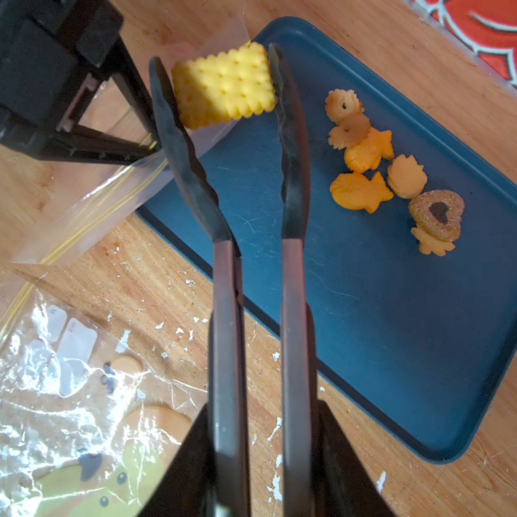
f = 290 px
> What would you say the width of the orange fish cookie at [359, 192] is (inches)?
1.3 in
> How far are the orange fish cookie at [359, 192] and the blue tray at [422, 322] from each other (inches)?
5.2 in
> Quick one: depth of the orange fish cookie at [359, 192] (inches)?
11.0 in
